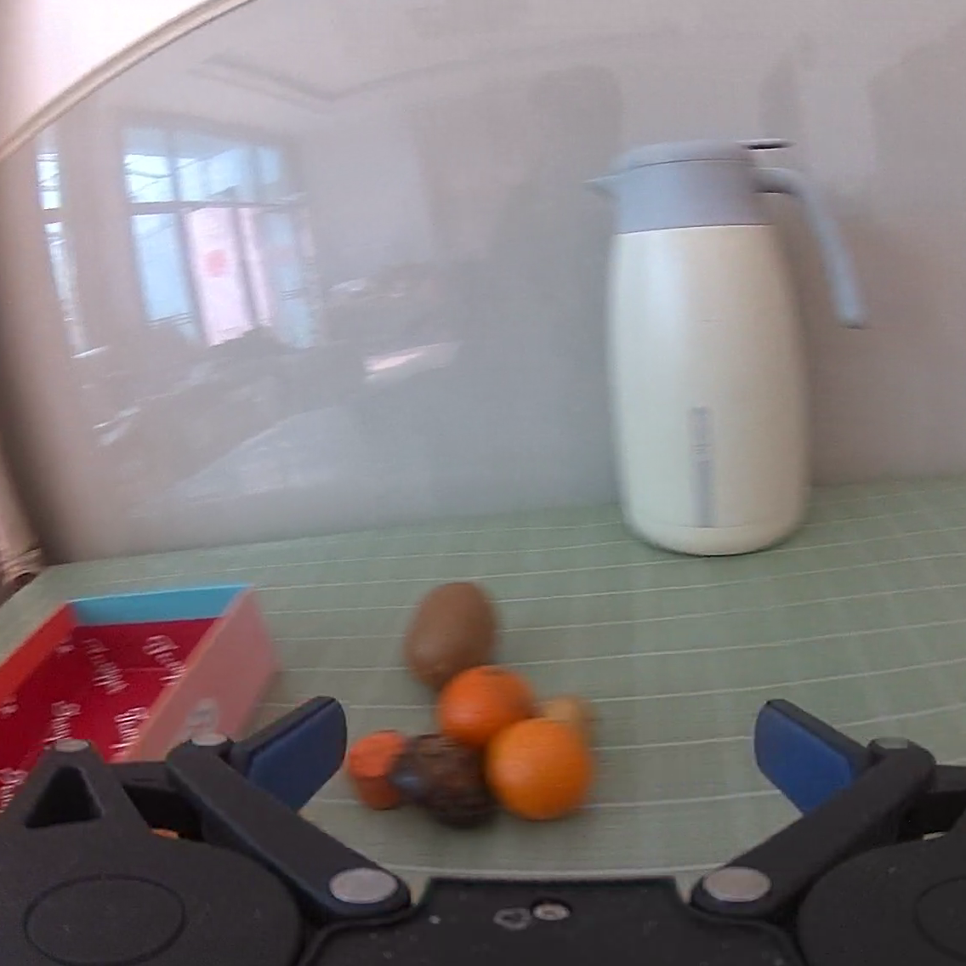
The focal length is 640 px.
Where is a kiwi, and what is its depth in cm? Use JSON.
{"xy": [451, 635], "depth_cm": 29.4}
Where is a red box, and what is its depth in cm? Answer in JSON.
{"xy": [134, 673], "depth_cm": 34.6}
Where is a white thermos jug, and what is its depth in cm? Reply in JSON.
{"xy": [706, 351], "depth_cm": 34.2}
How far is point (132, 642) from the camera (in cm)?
34.4
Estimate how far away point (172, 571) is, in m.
0.504
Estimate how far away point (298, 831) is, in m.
0.064
